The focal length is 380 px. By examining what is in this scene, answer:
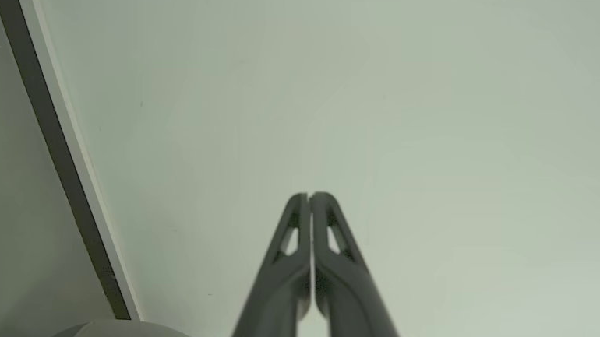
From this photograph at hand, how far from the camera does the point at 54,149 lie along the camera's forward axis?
0.712m

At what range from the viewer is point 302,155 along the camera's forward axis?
70.8 centimetres

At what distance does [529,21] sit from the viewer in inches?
22.47

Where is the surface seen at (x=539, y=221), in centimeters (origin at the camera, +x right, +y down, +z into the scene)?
(49.0, 10.8, 76.0)

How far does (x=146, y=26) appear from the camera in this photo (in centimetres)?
60.2

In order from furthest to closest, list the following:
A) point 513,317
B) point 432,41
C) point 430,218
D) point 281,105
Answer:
point 513,317
point 430,218
point 281,105
point 432,41

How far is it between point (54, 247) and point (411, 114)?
2.382ft

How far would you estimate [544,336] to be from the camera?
0.944 m

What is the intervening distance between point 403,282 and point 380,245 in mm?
127

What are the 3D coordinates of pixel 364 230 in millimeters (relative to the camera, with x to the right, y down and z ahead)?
(136, 130, 790)

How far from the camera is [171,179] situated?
0.745 m

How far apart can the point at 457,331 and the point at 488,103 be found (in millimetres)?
613

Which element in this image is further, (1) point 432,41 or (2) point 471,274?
(2) point 471,274

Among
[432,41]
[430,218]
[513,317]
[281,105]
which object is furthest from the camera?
[513,317]

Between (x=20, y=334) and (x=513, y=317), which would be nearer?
(x=20, y=334)

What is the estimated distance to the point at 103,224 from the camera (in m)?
0.793

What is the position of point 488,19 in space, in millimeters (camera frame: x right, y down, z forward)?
(289, -228, 575)

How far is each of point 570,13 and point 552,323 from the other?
752 mm

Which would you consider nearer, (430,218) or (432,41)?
(432,41)

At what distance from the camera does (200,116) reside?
2.219 ft

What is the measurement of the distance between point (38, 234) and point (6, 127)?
207mm

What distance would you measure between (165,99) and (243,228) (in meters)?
0.305

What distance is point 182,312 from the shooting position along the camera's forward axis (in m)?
0.943
